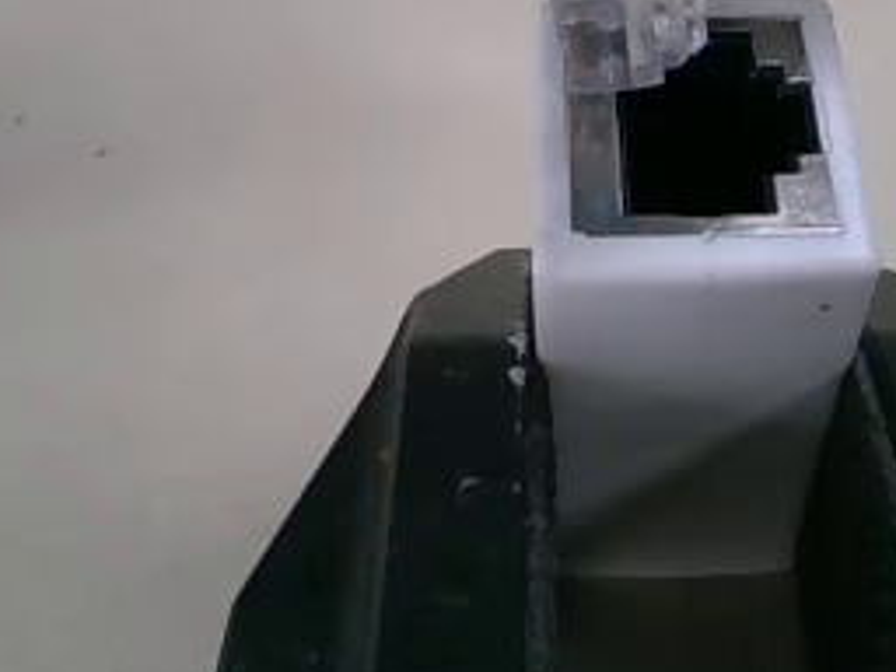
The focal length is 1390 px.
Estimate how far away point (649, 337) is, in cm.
7.5
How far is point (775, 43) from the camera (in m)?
0.08
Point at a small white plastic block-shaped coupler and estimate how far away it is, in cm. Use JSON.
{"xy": [708, 267], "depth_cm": 7.2}
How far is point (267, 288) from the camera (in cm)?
10.7
